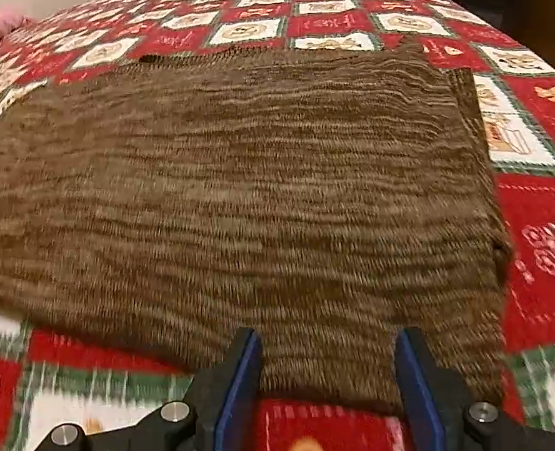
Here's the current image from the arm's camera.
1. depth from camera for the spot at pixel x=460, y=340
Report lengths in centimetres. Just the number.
10.3
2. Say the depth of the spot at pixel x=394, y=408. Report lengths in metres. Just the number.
0.100
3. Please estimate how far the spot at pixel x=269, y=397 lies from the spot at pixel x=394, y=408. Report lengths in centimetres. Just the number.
3.8
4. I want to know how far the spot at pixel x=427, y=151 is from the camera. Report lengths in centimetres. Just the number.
16.7
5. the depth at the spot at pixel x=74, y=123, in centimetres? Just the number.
26.5
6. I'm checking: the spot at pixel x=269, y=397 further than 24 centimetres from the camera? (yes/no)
no
